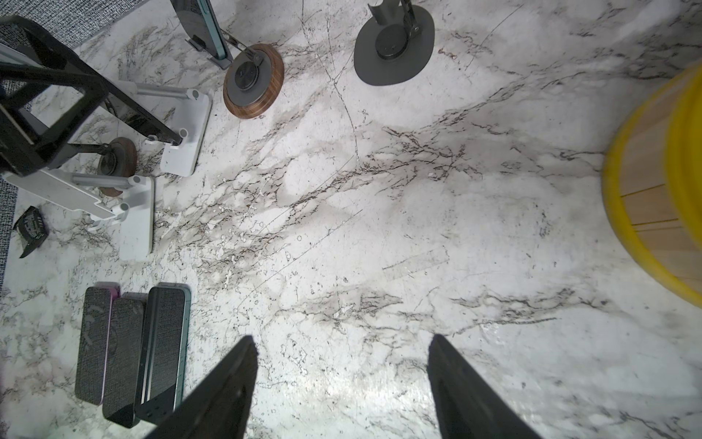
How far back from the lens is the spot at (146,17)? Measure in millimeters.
440
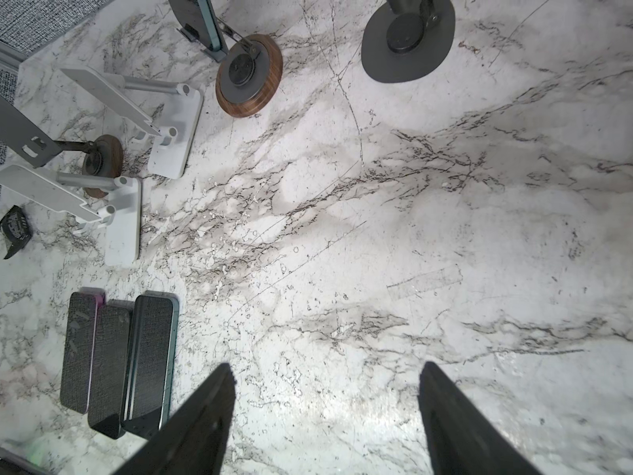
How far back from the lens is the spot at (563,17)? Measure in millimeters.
187
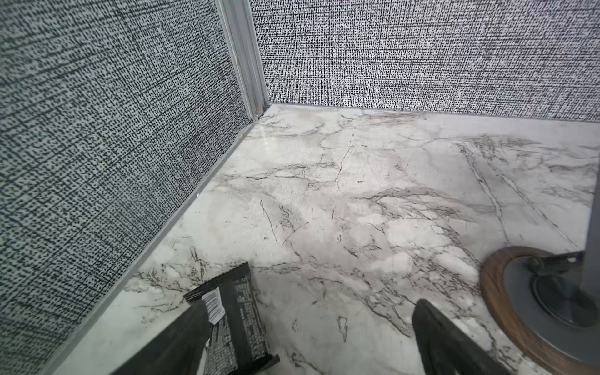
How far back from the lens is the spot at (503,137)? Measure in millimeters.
304
